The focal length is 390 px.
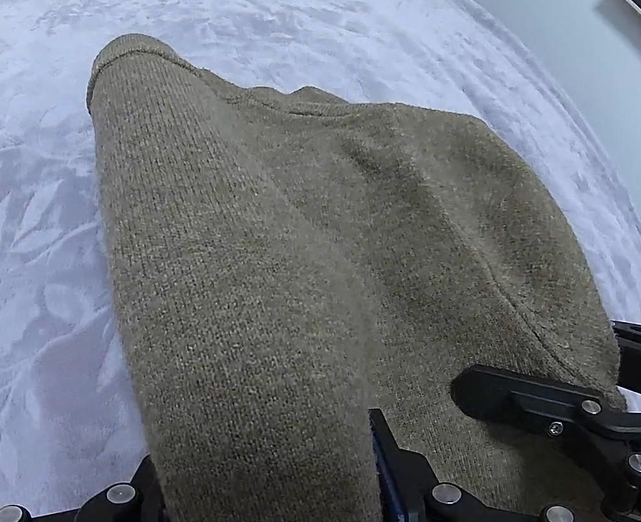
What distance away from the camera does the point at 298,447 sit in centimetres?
7.8

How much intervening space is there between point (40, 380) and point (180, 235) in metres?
0.121

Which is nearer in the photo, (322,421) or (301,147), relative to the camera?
(322,421)

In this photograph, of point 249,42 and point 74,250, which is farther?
point 249,42

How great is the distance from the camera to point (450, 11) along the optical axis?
56.2 cm

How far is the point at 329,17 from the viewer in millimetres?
381

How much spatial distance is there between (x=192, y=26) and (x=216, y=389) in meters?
0.336

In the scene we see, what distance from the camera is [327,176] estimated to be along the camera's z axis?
21.5 cm

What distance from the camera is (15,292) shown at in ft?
0.523

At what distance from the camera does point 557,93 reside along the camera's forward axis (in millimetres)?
552

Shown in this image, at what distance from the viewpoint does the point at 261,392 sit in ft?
0.272

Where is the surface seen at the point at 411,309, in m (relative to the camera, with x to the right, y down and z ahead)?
(0.042, 0.022, 0.178)

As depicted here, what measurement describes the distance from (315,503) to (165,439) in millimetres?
37

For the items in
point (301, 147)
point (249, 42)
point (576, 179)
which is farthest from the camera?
point (576, 179)

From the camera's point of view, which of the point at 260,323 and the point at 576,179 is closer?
the point at 260,323

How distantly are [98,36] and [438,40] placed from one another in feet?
1.354

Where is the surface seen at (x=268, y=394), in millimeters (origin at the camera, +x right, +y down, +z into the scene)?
(-11, 30, 83)

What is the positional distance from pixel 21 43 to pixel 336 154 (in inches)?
12.06

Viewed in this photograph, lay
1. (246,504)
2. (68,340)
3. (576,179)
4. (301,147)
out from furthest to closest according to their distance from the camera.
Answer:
(576,179) → (301,147) → (68,340) → (246,504)

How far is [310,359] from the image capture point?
0.092 metres

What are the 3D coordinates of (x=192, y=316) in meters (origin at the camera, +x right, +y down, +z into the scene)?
(-0.032, 0.013, 0.093)

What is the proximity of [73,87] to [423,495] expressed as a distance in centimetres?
31.7

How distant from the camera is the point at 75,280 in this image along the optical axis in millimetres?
175
